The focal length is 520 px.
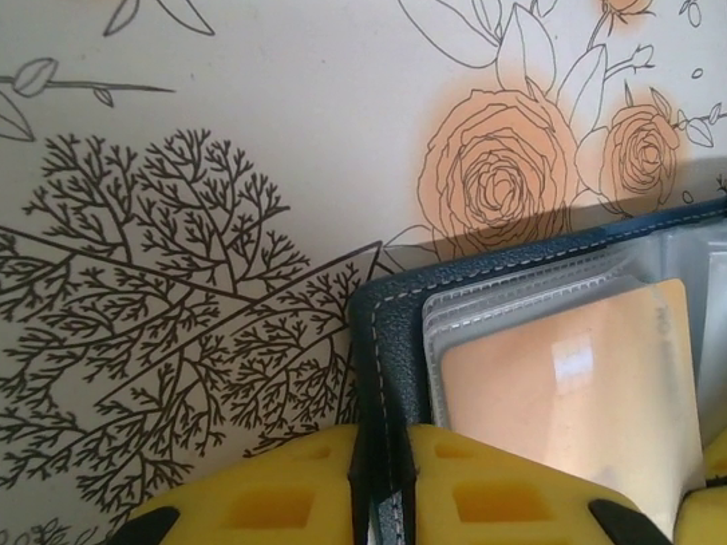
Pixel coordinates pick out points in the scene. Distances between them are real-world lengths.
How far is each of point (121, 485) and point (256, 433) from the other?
0.021 meters

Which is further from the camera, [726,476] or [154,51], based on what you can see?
[726,476]

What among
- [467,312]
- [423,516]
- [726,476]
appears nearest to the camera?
[423,516]

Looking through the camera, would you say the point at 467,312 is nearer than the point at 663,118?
Yes

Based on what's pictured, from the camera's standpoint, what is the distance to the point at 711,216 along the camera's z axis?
125 millimetres

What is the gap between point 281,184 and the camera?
0.082 meters

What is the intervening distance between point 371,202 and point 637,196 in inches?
2.73

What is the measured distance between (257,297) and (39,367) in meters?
0.031

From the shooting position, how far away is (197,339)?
80 mm

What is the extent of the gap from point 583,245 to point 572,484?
0.167 feet

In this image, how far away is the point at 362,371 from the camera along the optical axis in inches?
3.47

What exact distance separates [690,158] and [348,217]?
93 mm

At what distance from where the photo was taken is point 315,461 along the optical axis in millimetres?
76

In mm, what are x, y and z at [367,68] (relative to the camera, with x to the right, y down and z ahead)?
(1, -34, 86)

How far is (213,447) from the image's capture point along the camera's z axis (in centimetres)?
8.3

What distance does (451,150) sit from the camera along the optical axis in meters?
0.095

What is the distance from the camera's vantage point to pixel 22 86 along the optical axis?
6.6 centimetres

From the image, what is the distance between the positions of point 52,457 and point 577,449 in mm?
91

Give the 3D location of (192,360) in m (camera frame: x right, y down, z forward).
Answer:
(-0.026, 0.013, 0.080)

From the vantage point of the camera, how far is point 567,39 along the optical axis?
0.103 metres

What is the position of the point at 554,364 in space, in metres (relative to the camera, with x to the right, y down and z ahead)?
(0.036, 0.017, 0.098)

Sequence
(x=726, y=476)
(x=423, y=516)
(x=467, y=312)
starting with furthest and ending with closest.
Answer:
(x=726, y=476)
(x=467, y=312)
(x=423, y=516)

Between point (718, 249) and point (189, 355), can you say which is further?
point (718, 249)
